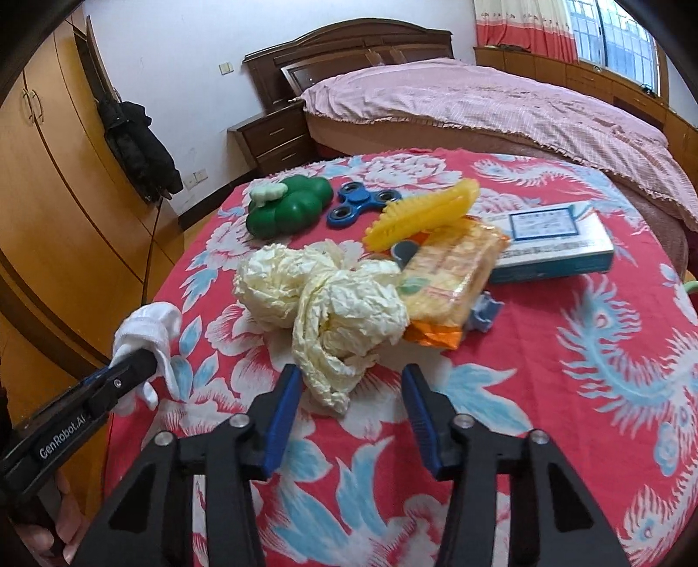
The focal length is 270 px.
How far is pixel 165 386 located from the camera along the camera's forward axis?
0.17 m

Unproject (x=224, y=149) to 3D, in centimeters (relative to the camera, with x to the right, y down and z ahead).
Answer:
(-86.5, -106.5, 148.2)

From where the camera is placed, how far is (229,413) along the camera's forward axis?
145mm

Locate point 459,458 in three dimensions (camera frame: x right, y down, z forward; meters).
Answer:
(0.032, 0.046, 0.065)

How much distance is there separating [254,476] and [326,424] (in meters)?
0.07

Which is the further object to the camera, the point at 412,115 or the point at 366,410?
the point at 412,115

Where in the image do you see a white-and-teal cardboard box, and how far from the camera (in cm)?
[554, 244], 12.3 cm

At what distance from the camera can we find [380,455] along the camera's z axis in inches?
4.48

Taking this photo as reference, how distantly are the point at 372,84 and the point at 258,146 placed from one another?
75.1 centimetres

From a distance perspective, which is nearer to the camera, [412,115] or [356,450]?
[356,450]

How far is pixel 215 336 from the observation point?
187 millimetres

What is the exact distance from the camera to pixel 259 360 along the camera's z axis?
0.541 feet

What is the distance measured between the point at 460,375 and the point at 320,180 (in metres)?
0.22

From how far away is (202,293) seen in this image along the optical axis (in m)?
0.23

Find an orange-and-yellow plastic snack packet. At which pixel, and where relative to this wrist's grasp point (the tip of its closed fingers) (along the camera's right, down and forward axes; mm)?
(454, 279), offset (49, -48, -8)

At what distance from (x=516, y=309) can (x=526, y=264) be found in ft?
0.09

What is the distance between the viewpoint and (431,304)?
0.385ft

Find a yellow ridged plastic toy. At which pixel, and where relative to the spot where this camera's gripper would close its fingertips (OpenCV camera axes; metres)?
(419, 214), offset (0.039, -0.089, 0.018)

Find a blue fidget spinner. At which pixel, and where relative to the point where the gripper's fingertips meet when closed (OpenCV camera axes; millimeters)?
[362,203], offset (11, -128, 106)

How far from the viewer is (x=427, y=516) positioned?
8.9 centimetres

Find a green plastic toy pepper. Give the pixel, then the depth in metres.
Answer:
(288, 210), 0.227 metres

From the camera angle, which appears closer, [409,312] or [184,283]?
[409,312]

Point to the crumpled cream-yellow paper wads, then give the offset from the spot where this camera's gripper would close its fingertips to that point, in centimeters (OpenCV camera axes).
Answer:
(323, 305), offset (-1.3, -3.5, -0.8)
